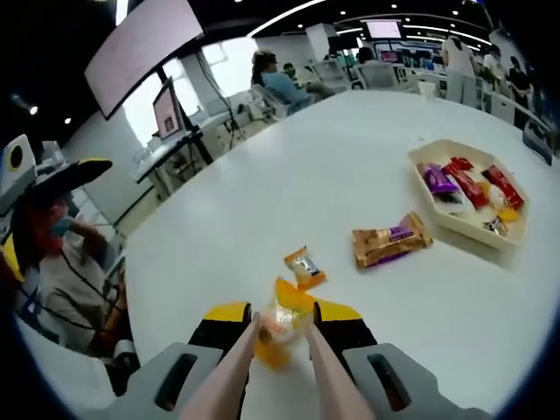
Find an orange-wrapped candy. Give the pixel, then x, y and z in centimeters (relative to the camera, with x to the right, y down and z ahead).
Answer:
[278, 331], at (-0.3, 9.1, 12.7)

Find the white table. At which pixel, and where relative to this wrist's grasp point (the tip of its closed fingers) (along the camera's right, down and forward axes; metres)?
(262, 175), offset (-0.049, -0.132, 0.212)

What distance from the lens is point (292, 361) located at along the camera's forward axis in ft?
0.374

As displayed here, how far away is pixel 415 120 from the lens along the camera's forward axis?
339 millimetres

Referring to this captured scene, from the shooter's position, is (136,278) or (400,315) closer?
(400,315)

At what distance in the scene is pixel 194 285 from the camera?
0.664 feet

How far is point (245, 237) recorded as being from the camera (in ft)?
0.770

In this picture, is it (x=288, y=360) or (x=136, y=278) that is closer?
(x=288, y=360)

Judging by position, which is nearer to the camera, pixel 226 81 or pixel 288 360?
pixel 288 360

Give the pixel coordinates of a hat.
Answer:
(70,179)

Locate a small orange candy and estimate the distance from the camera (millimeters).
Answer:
[304, 267], 169 millimeters

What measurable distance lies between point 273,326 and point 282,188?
206mm

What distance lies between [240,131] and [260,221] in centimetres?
427.0

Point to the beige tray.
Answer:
[514,234]

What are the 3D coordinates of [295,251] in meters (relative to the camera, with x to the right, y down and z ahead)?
(0.013, 0.037, 0.195)

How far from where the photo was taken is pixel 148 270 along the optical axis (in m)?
0.254

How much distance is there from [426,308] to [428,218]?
0.103m

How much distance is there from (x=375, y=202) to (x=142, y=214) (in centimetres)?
365.1

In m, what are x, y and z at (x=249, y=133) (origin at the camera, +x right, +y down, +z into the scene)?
(-0.688, -1.725, 3.535)

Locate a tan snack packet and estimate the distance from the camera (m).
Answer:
(389,241), 0.143 m

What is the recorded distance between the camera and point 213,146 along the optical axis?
204.1 cm

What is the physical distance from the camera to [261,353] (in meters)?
0.123

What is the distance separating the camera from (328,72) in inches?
68.33
